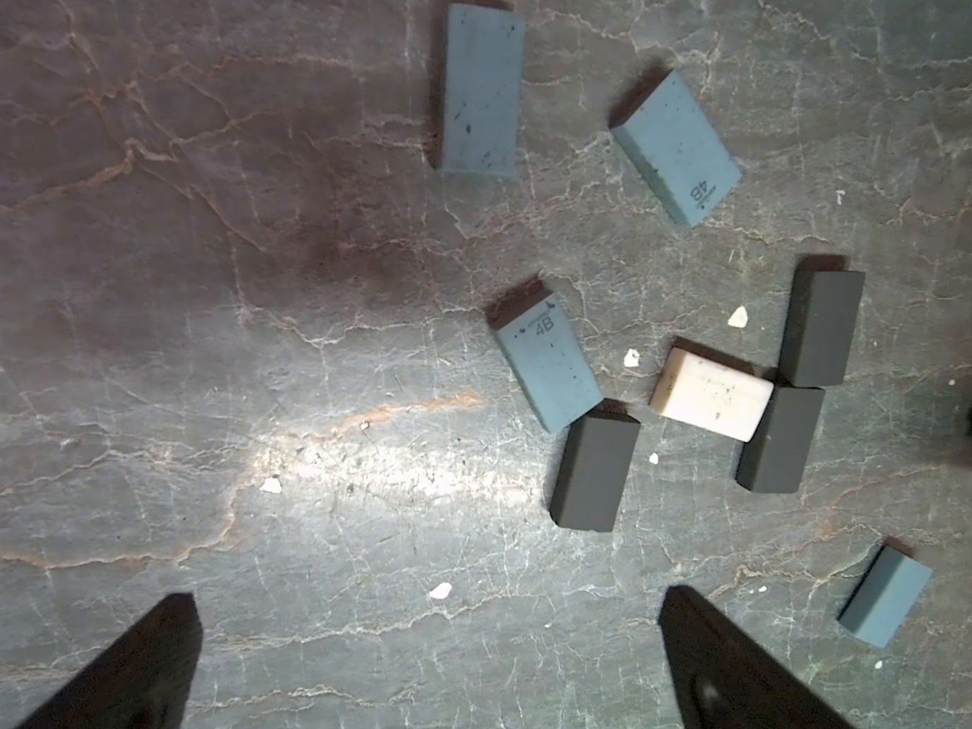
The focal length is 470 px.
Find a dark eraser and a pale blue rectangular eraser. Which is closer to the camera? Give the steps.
Dark eraser: at (774, 457), depth ≈ 19.9 cm
Pale blue rectangular eraser: at (666, 135), depth ≈ 16.0 cm
Comparison: 16.0 < 19.9
Closer: pale blue rectangular eraser
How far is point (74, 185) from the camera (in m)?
0.14
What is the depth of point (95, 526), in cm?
16.1
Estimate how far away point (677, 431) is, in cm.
19.9
